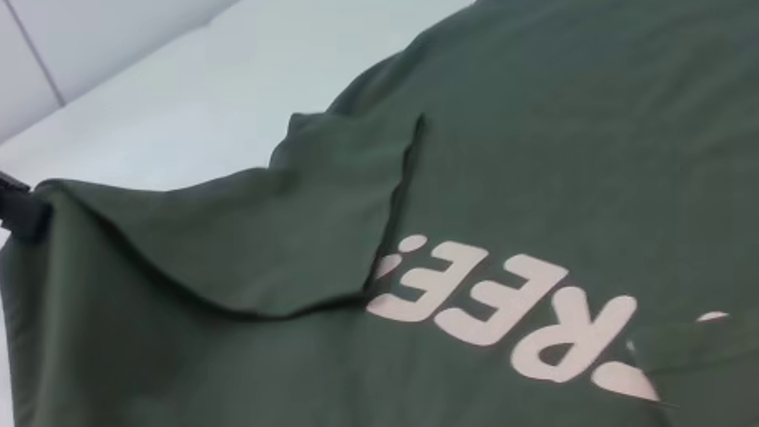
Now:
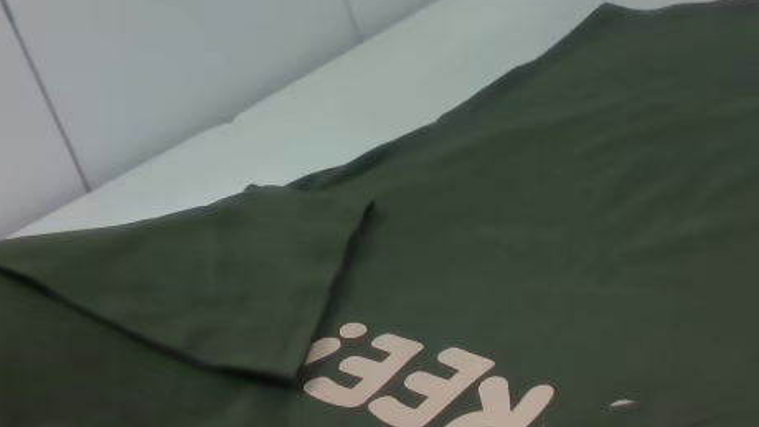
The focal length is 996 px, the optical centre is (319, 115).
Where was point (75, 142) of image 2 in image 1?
[47, 54]
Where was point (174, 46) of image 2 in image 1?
out of view
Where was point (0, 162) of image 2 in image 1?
out of view
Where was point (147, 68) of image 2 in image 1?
out of view
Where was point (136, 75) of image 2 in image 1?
out of view
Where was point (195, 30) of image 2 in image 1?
out of view
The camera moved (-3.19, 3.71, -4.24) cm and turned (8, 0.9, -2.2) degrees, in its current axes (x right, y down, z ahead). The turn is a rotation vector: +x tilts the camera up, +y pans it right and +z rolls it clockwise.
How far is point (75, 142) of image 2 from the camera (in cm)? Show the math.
In image 1: (47, 54)
Lens distortion: small
Without the rotation = (47, 54) rotated by (-8, -0.9, 2.2) degrees = (30, 183)
Disparity in x = 30 - 75 = -45 px
Pixels from centre = 30 - 319 = -289 px
Depth = (focal length * move right - pixels from centre * move ahead) / disparity = (996 * (-3.19) - (-289) * (-4.24)) / (-45) = (-3177.24 - 1225.36) / (-45) = -4402.6 / (-45) = 97.8 cm
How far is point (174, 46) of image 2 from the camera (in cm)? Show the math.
In image 1: out of view, so can't triangulate
Depth by eye: about 103.9 cm
